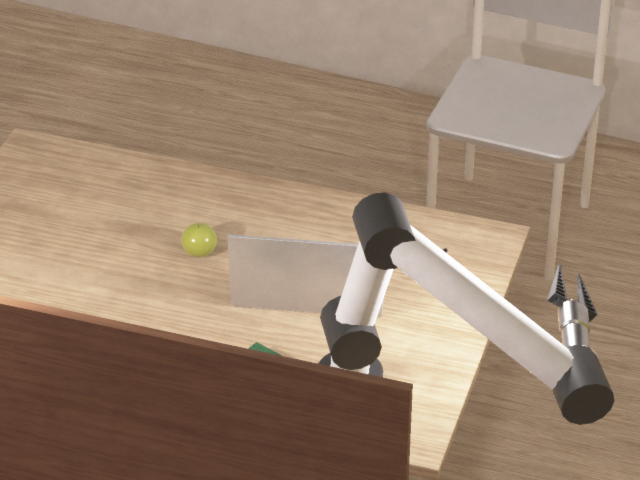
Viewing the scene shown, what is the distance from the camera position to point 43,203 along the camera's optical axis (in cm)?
491.6

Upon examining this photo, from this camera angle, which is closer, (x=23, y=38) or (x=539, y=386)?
(x=539, y=386)

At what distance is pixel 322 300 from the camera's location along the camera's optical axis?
15.020 feet

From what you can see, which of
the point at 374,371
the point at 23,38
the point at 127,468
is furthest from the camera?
the point at 23,38

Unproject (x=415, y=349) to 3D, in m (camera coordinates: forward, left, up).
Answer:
(4.516, -0.208, -0.239)

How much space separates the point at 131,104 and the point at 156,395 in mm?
3107

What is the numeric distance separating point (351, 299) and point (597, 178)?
2.474m

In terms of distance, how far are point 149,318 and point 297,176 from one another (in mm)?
2038

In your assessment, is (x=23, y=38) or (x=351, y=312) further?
(x=23, y=38)

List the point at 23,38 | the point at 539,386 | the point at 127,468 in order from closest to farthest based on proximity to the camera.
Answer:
the point at 127,468 → the point at 539,386 → the point at 23,38

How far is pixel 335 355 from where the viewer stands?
4301mm

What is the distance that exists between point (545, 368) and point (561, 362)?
0.034m

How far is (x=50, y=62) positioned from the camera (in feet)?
23.200

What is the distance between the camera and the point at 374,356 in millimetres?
4324

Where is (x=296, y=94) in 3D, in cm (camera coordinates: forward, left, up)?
(692.9, 7.9, 48.7)

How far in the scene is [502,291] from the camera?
467.1cm

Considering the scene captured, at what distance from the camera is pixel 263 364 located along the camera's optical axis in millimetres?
3744

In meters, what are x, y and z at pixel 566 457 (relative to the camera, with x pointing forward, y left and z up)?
(5.592, -0.665, -0.587)

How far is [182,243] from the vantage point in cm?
473.7

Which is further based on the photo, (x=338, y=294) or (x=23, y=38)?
(x=23, y=38)

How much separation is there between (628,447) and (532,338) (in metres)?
1.624

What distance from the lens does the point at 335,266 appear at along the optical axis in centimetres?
450.1

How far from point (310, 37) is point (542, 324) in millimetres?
1498
